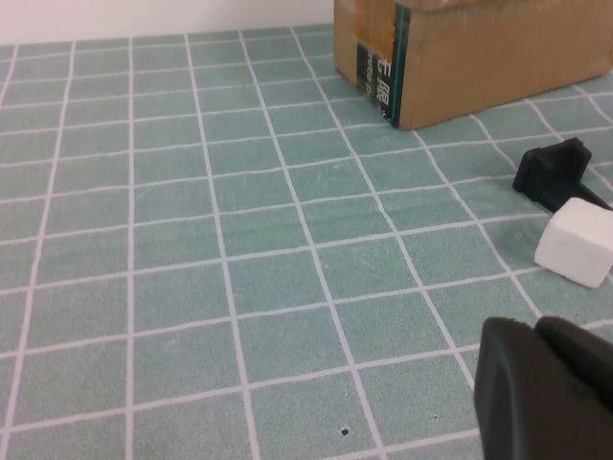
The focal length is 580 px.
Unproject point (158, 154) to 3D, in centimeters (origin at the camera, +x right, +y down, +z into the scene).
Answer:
(-9.5, -5.8, 38.4)

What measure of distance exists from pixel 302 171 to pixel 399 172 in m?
0.062

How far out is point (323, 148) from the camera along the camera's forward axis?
0.391 meters

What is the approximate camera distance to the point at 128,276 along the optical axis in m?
0.300

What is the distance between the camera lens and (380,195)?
353 mm

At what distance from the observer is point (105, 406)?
0.245 metres

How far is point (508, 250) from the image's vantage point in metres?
0.318

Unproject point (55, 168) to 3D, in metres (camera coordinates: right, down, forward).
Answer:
(-0.157, -0.047, 0.371)

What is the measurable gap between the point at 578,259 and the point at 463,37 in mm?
165

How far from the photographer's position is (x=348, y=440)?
234 millimetres

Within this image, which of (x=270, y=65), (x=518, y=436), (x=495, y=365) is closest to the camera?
(x=518, y=436)

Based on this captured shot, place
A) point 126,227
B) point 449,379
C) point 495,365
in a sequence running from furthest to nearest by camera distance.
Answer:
point 126,227 → point 449,379 → point 495,365

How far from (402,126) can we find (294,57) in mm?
140

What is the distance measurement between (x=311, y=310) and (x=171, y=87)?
0.827 feet

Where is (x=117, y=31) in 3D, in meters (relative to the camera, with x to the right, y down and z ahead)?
(-0.165, -0.188, 0.519)

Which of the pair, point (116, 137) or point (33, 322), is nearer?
point (33, 322)

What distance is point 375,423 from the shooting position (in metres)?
0.239

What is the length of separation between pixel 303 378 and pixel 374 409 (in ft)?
0.111

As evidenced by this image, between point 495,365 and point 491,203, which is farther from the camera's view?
point 491,203

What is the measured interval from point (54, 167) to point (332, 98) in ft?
0.668

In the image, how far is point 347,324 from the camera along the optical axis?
10.95 inches

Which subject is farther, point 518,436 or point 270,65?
point 270,65

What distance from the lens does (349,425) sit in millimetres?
239
